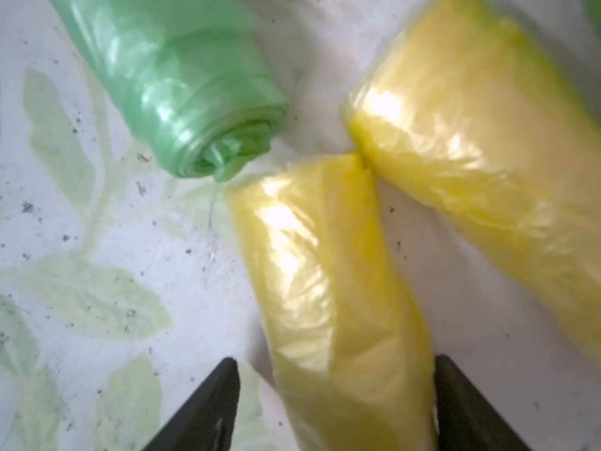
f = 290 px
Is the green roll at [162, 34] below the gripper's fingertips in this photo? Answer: No.
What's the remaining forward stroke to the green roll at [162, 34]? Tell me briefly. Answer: 0.007 meters from the fingertips.
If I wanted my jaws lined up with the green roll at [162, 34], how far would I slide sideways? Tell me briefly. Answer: 0.037 meters to the left, more or less.
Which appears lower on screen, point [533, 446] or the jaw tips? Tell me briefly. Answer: In the picture, point [533, 446] appears lower than the jaw tips.
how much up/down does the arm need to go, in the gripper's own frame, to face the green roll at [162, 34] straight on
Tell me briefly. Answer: About 0.090 meters up.
